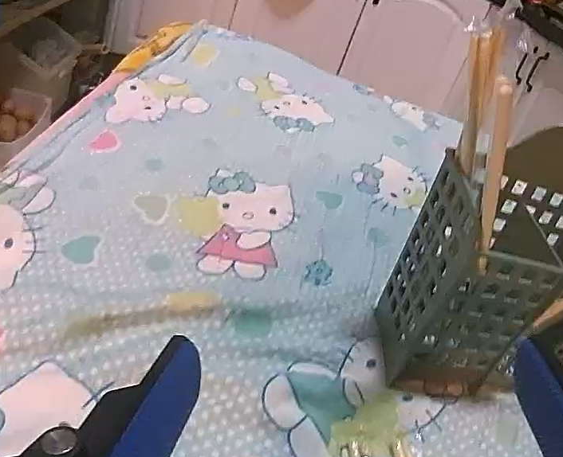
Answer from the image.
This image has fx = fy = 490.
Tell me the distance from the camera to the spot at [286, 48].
About 1612 mm from the camera.
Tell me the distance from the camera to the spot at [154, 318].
About 264 mm from the camera.
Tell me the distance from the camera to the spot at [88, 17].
About 1477 mm from the camera.
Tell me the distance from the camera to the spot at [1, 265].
About 256 mm from the camera.
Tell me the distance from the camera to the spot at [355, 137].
About 514 mm from the camera.
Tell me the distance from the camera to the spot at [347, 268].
About 343 mm from the camera.
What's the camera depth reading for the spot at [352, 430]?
Estimated at 240 mm.
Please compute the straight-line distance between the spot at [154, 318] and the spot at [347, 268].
Approximately 143 mm.
